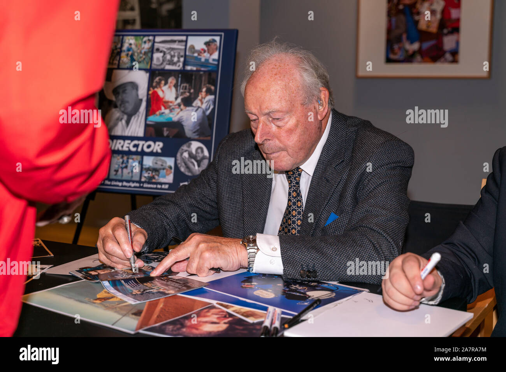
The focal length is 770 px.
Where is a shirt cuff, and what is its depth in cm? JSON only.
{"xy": [268, 255], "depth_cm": 144.1}
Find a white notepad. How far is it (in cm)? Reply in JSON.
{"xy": [380, 321], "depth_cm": 121.9}
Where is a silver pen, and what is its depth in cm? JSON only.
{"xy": [130, 240], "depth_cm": 147.6}
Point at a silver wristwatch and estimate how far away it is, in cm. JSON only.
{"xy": [250, 249], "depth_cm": 144.9}
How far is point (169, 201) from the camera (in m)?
1.857
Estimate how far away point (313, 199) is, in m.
1.704
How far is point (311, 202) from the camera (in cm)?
170.5
